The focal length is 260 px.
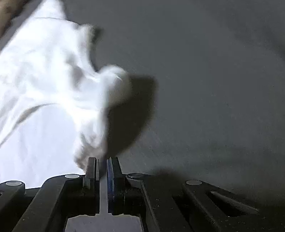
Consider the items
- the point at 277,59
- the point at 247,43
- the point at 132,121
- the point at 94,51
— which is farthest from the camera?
the point at 94,51

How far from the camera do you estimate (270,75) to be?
7.55 inches

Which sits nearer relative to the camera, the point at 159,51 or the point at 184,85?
the point at 184,85

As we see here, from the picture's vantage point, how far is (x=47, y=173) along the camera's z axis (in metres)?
0.283

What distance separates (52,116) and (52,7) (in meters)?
0.372

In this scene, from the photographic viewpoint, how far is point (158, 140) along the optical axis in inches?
8.87

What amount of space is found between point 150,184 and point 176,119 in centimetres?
13.5

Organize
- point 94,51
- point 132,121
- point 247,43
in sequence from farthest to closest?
1. point 94,51
2. point 132,121
3. point 247,43

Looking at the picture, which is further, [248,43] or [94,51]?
[94,51]

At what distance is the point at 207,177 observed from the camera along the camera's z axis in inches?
7.20

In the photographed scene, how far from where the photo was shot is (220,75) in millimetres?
221

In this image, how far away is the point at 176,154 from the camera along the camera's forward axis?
0.208m

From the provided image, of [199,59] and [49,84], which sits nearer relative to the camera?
[199,59]

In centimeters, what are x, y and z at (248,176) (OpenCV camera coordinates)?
(7.2, 4.1, 16.8)

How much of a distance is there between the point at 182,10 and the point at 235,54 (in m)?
0.106

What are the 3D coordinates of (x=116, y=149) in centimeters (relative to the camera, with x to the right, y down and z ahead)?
(-2.3, 3.1, 24.5)

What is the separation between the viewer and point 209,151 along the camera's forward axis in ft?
0.633

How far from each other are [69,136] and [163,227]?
24.3cm

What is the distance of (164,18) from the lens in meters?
0.307

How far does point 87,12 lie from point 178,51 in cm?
25.7

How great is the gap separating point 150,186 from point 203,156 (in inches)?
4.27

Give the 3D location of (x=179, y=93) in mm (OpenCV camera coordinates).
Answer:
(33, -20, 238)

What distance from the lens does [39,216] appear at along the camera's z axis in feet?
0.222
